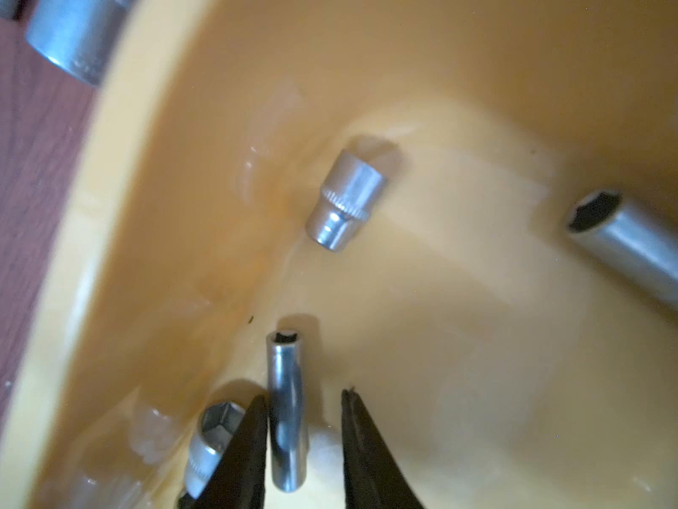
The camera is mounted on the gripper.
Relative position in the image: is the short socket near <354, 184> right or left of the long silver socket near <614, 227>?
(a) right
(b) left

(b) left

Is the short socket near <354, 184> under 0.03 m across?
(a) No
(b) Yes

(b) Yes

